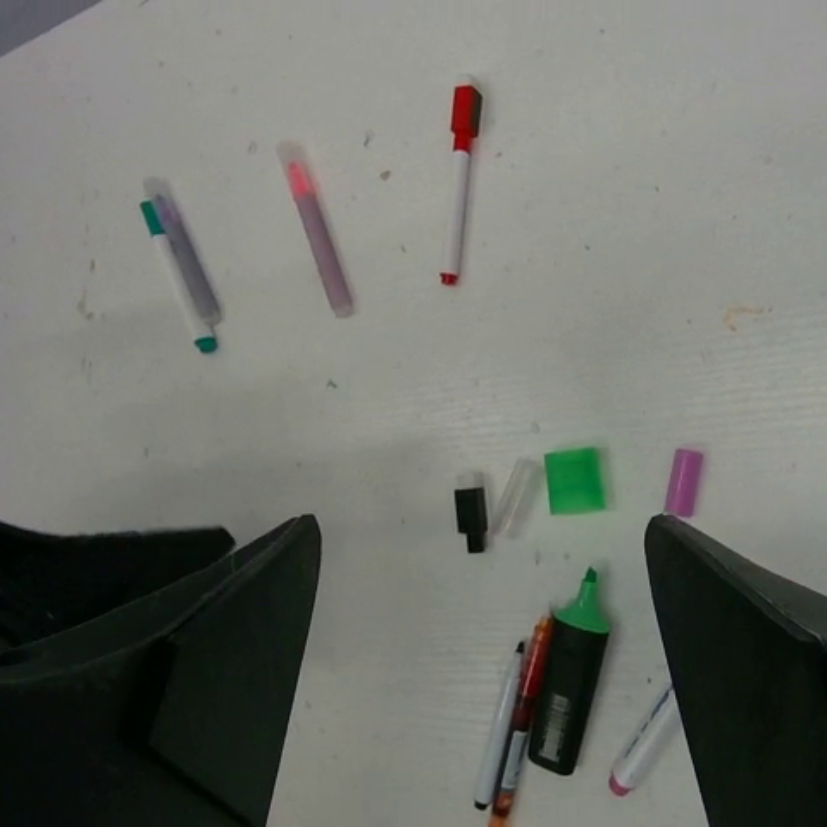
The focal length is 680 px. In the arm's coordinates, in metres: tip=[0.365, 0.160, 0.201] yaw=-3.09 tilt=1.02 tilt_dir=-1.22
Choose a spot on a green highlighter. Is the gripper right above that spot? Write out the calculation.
Green highlighter: at (579, 633)
Where the gripper would land: (657, 490)
Error right in the image ≈ -0.033 m
Error up in the image ≈ -0.065 m
Image right, in the arm's axes = (cos(yaw), sin(yaw)) = (cos(-3.09), sin(-3.09)) = (-0.999, -0.052)
Image up, in the arm's axes = (-sin(yaw), cos(yaw)) = (0.052, -0.999)
Move = error right * image right + error up * image up = -0.033 * (-0.999, -0.052) + (-0.065) * (0.052, -0.999) = (0.030, 0.067) m
Target = tip + move = (0.365, 0.160) + (0.030, 0.067) = (0.395, 0.227) m
Length of the move = sqrt(0.030^2 + 0.067^2) = 0.073 m
Lined up (within 0.02 m)? 0.073 >= 0.02, so no
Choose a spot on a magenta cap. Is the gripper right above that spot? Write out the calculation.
Magenta cap: at (683, 490)
Where the gripper would land: (657, 490)
Error right in the image ≈ 0.013 m
Error up in the image ≈ 0.000 m
Image right, in the arm's axes = (cos(yaw), sin(yaw)) = (cos(-3.09), sin(-3.09)) = (-0.999, -0.052)
Image up, in the arm's axes = (-sin(yaw), cos(yaw)) = (0.052, -0.999)
Move = error right * image right + error up * image up = 0.013 * (-0.999, -0.052) + 0.000 * (0.052, -0.999) = (-0.013, -0.001) m
Target = tip + move = (0.365, 0.160) + (-0.013, -0.001) = (0.352, 0.159) m
Length of the move = sqrt((-0.013)^2 + (-0.001)^2) = 0.013 m
Lined up (within 0.02 m)? 0.013 < 0.02, so yes
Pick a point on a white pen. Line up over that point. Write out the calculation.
White pen: at (505, 702)
Where the gripper would land: (657, 490)
Error right in the image ≈ -0.078 m
Error up in the image ≈ -0.107 m
Image right, in the arm's axes = (cos(yaw), sin(yaw)) = (cos(-3.09), sin(-3.09)) = (-0.999, -0.052)
Image up, in the arm's axes = (-sin(yaw), cos(yaw)) = (0.052, -0.999)
Move = error right * image right + error up * image up = -0.078 * (-0.999, -0.052) + (-0.107) * (0.052, -0.999) = (0.072, 0.111) m
Target = tip + move = (0.365, 0.160) + (0.072, 0.111) = (0.437, 0.271) m
Length of the move = sqrt(0.072^2 + 0.111^2) = 0.132 m
Lined up before moving (within 0.02 m)? 0.132 >= 0.02, so no
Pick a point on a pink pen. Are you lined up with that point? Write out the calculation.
Pink pen: at (304, 190)
Where the gripper would land: (657, 490)
Error right in the image ≈ -0.204 m
Error up in the image ≈ 0.179 m
Image right, in the arm's axes = (cos(yaw), sin(yaw)) = (cos(-3.09), sin(-3.09)) = (-0.999, -0.052)
Image up, in the arm's axes = (-sin(yaw), cos(yaw)) = (0.052, -0.999)
Move = error right * image right + error up * image up = -0.204 * (-0.999, -0.052) + 0.179 * (0.052, -0.999) = (0.213, -0.168) m
Target = tip + move = (0.365, 0.160) + (0.213, -0.168) = (0.578, -0.008) m
Length of the move = sqrt(0.213^2 + (-0.168)^2) = 0.271 m
Lined up (within 0.02 m)? 0.271 >= 0.02, so no
